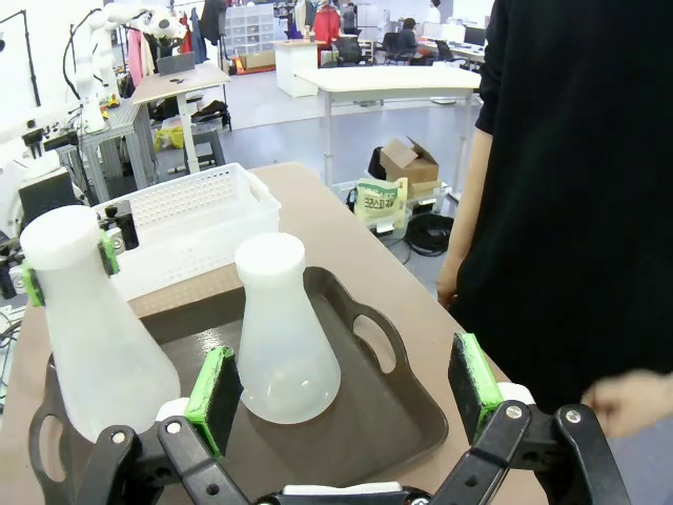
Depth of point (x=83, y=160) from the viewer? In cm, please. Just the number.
199.0
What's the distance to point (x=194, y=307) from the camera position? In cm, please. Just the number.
44.3
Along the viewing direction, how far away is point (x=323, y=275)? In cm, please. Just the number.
49.2
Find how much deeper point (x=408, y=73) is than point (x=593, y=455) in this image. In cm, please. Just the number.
203.3
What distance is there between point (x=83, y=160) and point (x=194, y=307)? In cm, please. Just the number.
222.8
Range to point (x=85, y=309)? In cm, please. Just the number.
19.0
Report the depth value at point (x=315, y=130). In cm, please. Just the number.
377.6
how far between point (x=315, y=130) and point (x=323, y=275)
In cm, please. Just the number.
356.6
